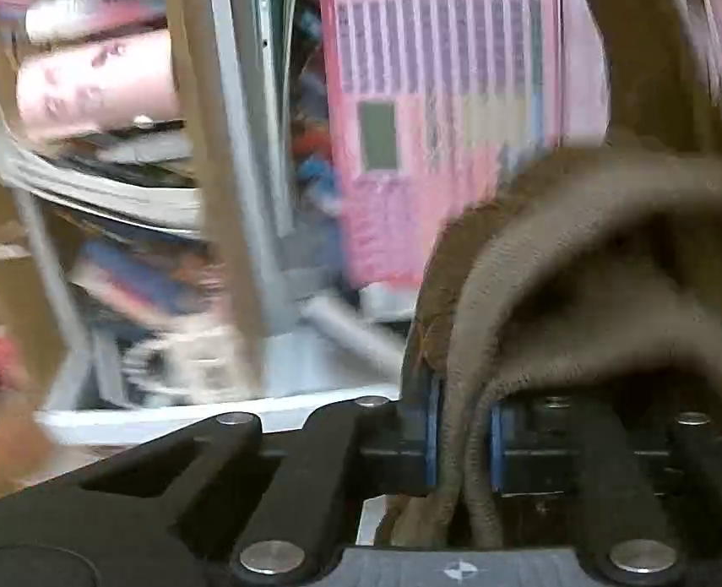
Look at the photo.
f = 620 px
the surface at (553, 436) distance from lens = 9.2 cm
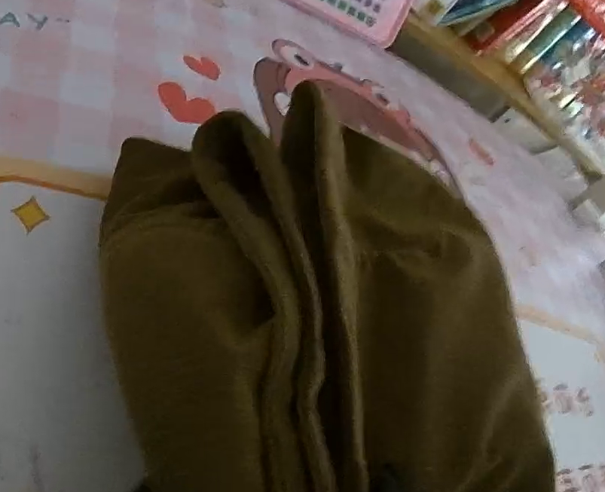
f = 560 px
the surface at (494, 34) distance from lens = 67.8 cm
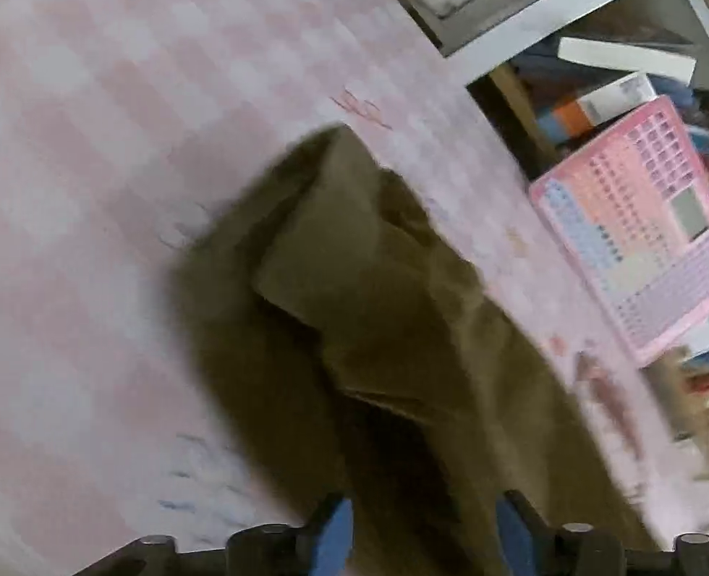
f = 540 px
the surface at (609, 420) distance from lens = 51.4 cm
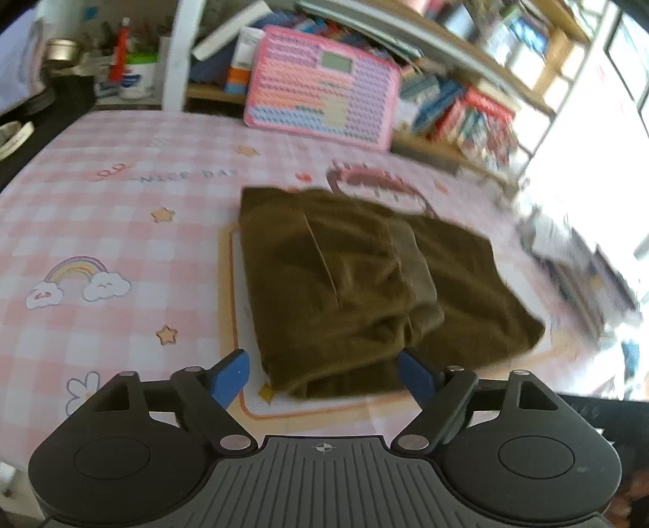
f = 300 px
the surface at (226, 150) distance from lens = 41.2 cm
